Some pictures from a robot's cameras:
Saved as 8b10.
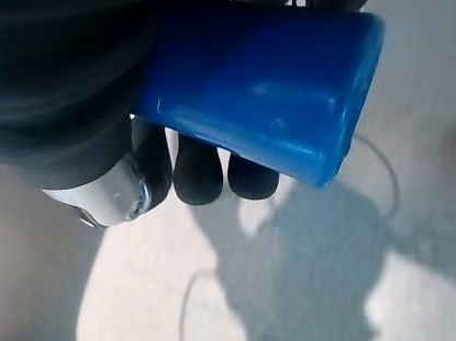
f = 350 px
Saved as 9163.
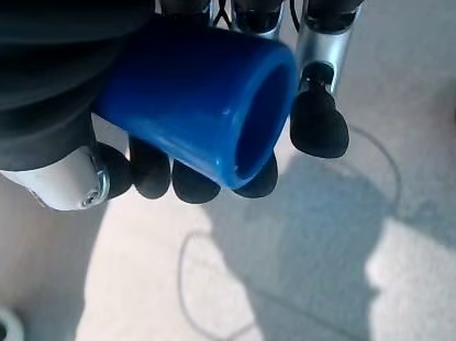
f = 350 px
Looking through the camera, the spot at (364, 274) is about 36 cm away.
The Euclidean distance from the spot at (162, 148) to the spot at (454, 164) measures 36 cm.
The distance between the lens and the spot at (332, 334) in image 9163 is 37 cm.
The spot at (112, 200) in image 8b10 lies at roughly 10 cm from the camera.
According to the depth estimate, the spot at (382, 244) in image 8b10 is 36 cm from the camera.
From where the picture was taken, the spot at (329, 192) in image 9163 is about 38 cm away.
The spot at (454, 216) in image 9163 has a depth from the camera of 35 cm.
